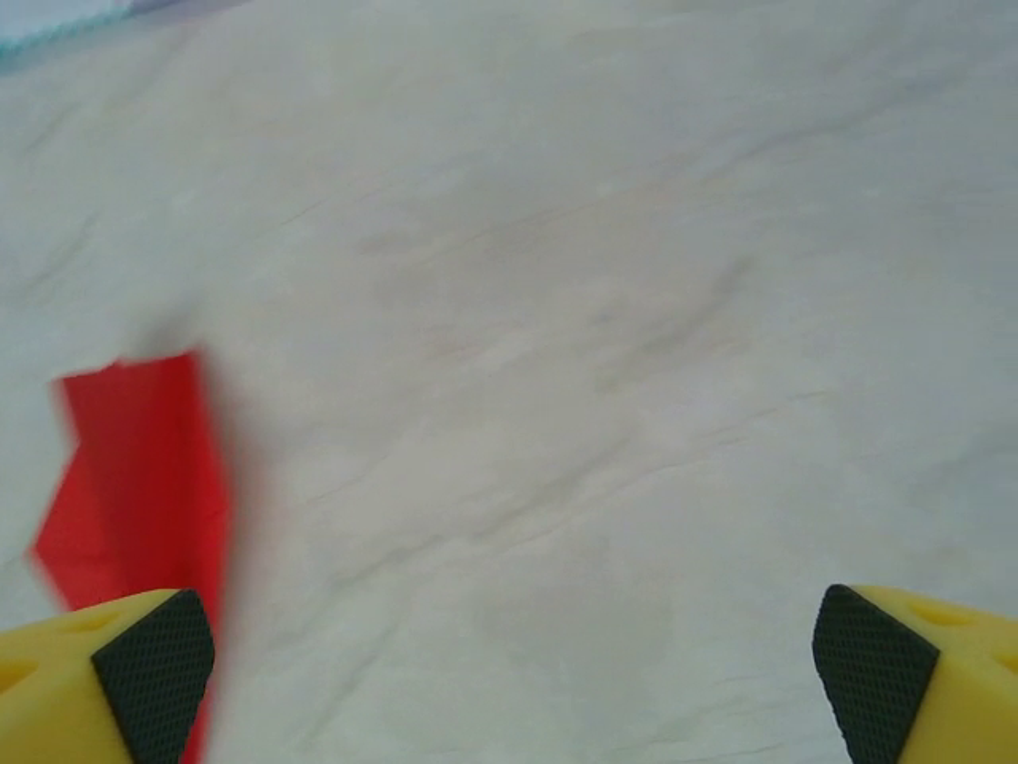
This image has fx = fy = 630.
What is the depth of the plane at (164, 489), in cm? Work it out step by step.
Real size ~ 7.7 cm
Endpoints: (61, 477), (230, 497)
Apparent size = sqrt((230 - 61)**2 + (497 - 477)**2) = 170 px
Distance = focal length * real size / apparent size = 630 * 7.7 / 170 = 28.5 cm
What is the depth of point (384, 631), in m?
0.274
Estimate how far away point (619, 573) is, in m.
0.269
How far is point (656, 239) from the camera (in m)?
0.305
